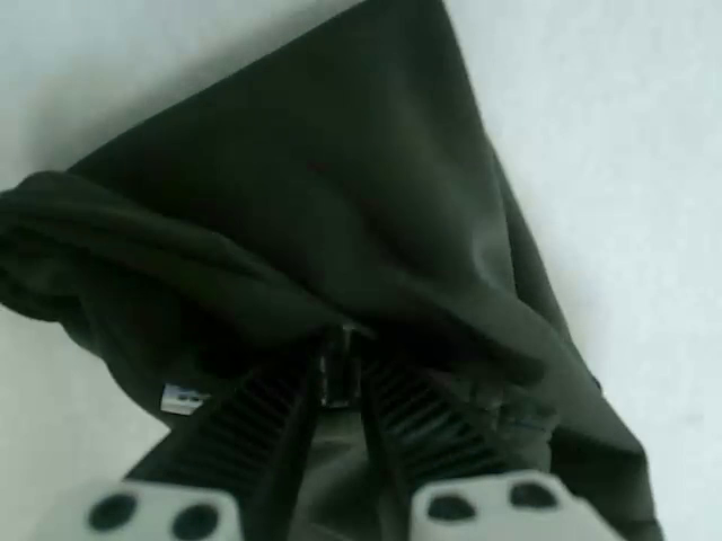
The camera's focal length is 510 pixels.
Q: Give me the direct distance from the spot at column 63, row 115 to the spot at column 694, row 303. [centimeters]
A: About 20.3 cm.
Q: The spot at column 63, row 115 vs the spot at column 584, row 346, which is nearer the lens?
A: The closer one is the spot at column 63, row 115.
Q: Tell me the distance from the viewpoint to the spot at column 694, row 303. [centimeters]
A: 17.1 cm from the camera.
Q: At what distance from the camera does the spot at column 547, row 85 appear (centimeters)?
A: Approximately 14.9 cm.
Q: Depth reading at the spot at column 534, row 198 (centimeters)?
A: Maybe 15.7 cm.
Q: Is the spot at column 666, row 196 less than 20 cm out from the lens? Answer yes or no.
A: Yes
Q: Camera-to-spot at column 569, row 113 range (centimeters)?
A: Depth: 15.1 cm.
